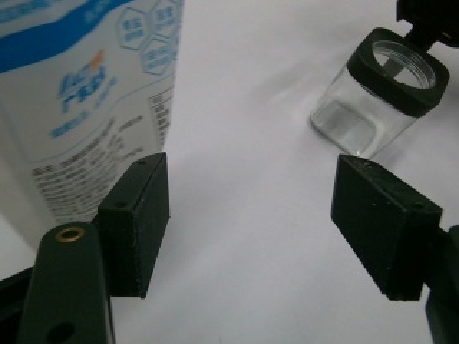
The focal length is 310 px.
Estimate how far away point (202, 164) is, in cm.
24.5
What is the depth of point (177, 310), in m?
0.184
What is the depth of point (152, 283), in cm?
18.9
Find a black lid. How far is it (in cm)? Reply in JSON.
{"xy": [412, 99], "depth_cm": 22.4}
